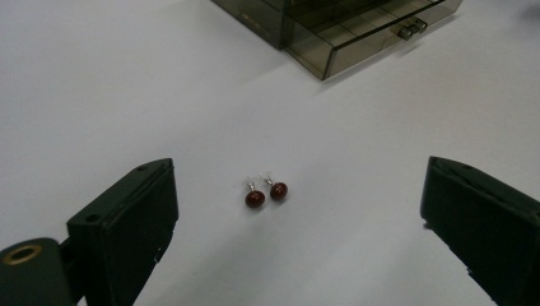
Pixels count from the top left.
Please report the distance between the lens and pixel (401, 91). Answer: 23.6 cm.
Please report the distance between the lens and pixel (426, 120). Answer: 21.8 cm.
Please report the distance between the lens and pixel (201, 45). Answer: 25.1 cm.
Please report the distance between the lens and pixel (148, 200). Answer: 7.3 cm.
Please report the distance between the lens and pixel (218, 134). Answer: 19.2 cm.
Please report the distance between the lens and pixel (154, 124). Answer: 19.3 cm.
